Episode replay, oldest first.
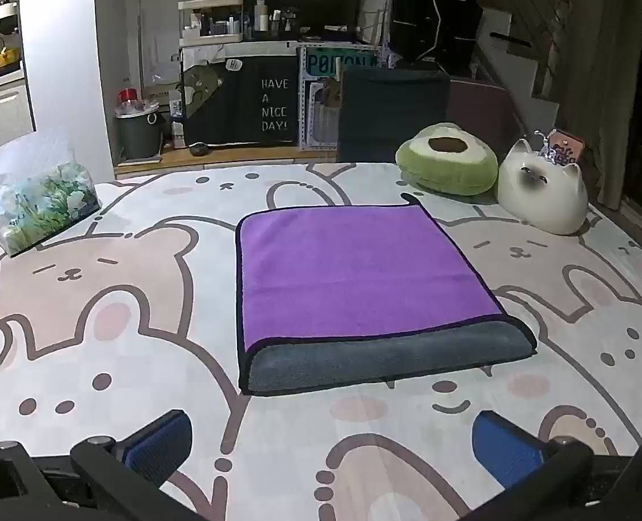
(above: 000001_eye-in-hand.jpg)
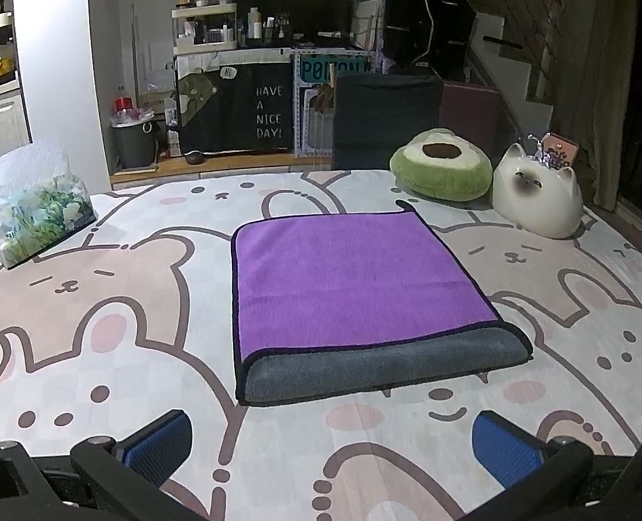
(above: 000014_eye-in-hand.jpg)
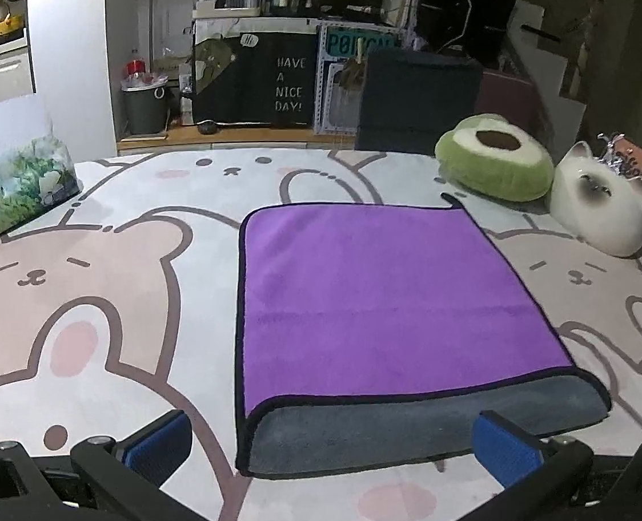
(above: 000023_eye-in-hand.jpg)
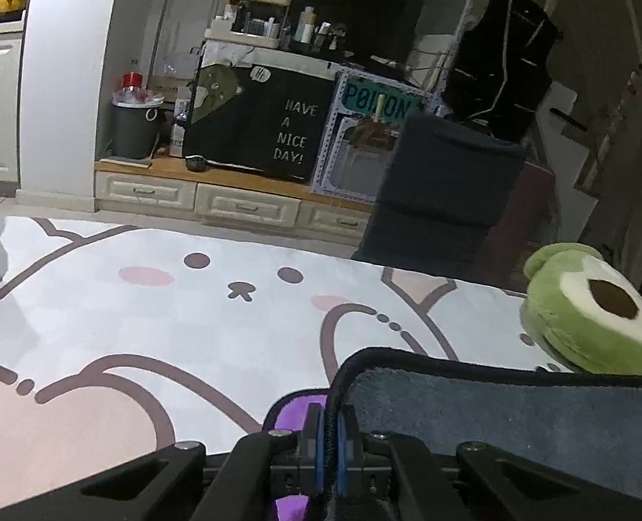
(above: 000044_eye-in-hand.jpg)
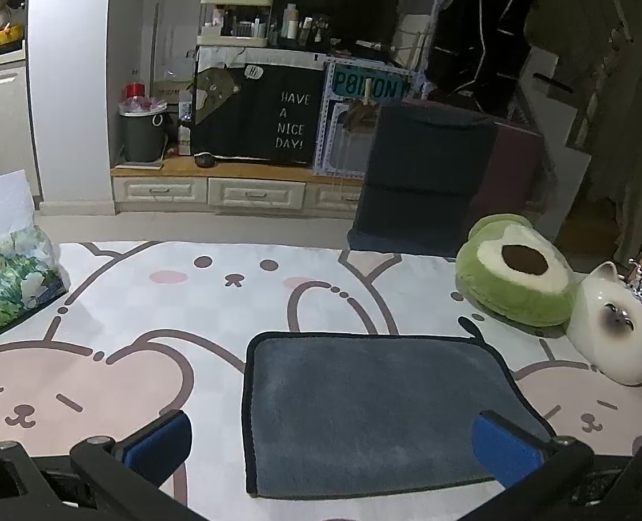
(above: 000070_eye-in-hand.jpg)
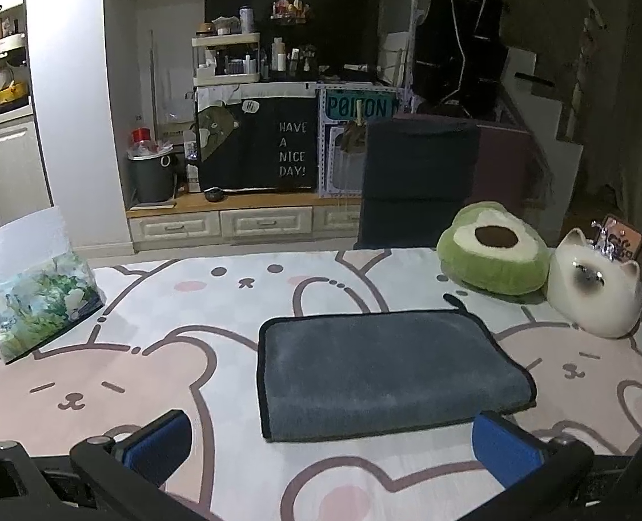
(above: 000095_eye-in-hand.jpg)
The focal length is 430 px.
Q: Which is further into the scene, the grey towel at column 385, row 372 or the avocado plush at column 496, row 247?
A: The avocado plush.
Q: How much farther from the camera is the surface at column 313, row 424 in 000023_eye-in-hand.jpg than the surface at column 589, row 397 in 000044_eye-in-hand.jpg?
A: 0.06 m.
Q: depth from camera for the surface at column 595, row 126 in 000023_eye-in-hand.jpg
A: 2.53 m.
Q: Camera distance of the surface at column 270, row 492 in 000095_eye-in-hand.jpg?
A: 0.33 m.
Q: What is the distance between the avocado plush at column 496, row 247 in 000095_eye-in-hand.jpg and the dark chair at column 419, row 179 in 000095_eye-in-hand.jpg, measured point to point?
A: 0.77 m.
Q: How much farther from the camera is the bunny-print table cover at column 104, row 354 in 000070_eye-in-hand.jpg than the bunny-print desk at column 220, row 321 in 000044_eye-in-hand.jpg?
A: 0.08 m.
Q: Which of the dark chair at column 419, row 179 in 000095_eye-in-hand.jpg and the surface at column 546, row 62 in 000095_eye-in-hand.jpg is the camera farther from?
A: The surface at column 546, row 62 in 000095_eye-in-hand.jpg.
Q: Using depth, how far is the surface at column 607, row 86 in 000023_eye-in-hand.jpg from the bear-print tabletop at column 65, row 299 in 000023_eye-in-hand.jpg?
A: 3.27 m.
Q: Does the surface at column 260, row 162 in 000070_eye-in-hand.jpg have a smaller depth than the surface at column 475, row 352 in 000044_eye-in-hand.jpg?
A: No.
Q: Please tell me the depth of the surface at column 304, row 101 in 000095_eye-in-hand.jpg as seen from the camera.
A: 2.01 m.
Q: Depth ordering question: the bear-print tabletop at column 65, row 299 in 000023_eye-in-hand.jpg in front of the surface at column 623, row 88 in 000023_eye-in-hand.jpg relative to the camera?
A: Yes.
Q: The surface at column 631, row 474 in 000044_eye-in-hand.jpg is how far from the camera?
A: 0.18 m.
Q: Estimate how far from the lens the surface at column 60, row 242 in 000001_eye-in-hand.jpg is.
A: 0.56 m.
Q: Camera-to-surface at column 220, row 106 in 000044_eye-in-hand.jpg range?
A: 1.79 m.
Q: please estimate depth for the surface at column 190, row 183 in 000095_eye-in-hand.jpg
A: 2.25 m.
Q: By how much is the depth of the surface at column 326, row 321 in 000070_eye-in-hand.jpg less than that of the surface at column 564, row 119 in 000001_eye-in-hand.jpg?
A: 2.18 m.
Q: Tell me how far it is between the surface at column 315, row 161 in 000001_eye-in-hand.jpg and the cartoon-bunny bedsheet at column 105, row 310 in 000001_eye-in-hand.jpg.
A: 1.93 m.
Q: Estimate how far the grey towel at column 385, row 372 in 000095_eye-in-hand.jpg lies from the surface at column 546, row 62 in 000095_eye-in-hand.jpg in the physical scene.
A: 2.25 m.
